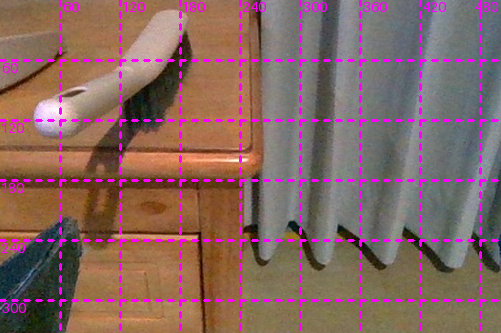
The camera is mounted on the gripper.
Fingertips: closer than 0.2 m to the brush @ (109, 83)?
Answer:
No.
